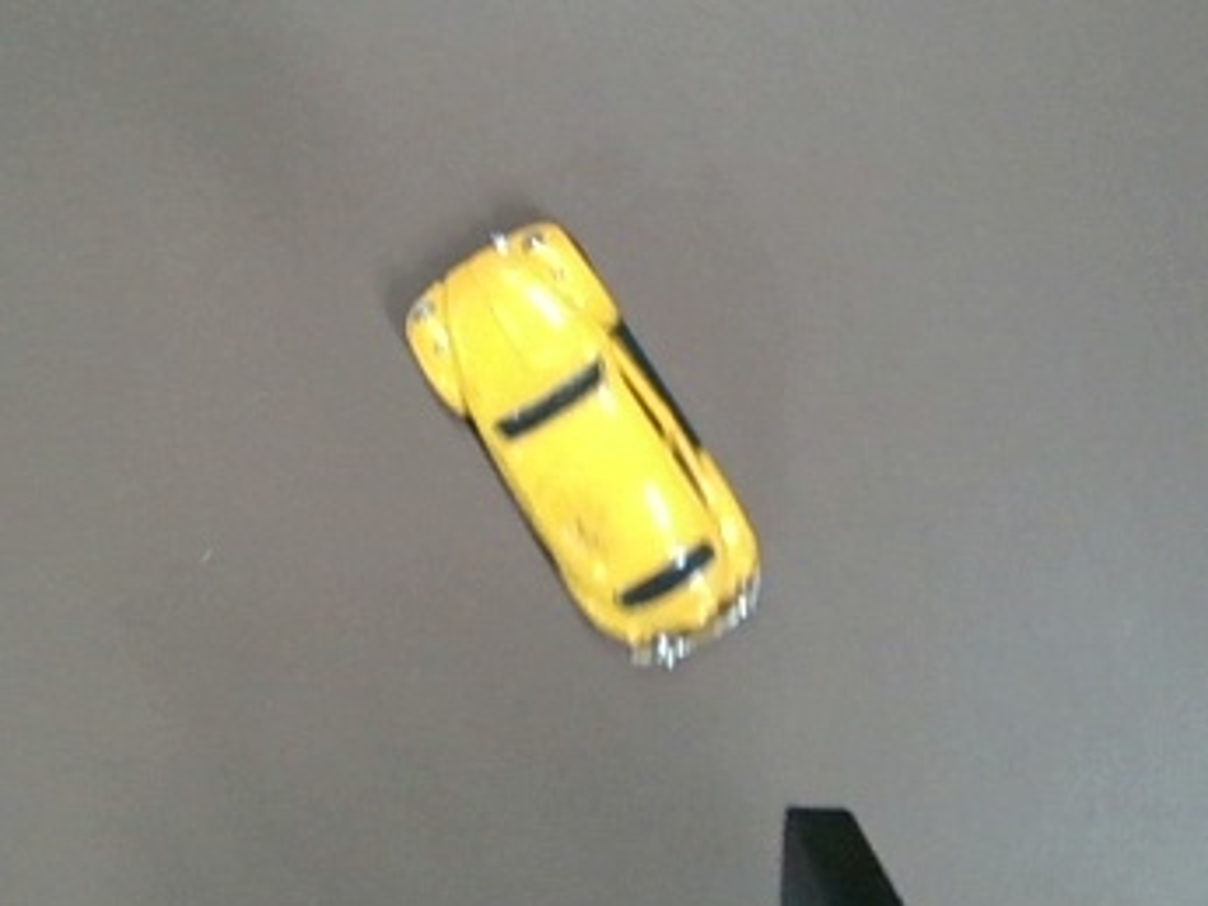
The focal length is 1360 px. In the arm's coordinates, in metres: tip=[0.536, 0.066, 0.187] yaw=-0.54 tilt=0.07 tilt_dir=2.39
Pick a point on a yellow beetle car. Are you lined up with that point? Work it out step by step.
Yellow beetle car: pixel (519, 337)
Where the gripper would land: (484, 501)
Error right in the picture: about 0.011 m
Error up in the picture: about 0.046 m
Picture right, in the arm's axes = (cos(yaw), sin(yaw)) = (cos(-0.54), sin(-0.54)) = (0.858, -0.514)
Picture up, in the arm's axes = (-sin(yaw), cos(yaw)) = (0.514, 0.858)
Move = error right * picture right + error up * picture up = 0.011 * (0.858, -0.514) + 0.046 * (0.514, 0.858) = (0.033, 0.034) m
New position = tip + move = (0.536, 0.066) + (0.033, 0.034) = (0.569, 0.100) m
Distance to move = sqrt(0.033^2 + 0.034^2) = 0.047 m
Lined up (within 0.02 m)? 0.047 >= 0.02, so no
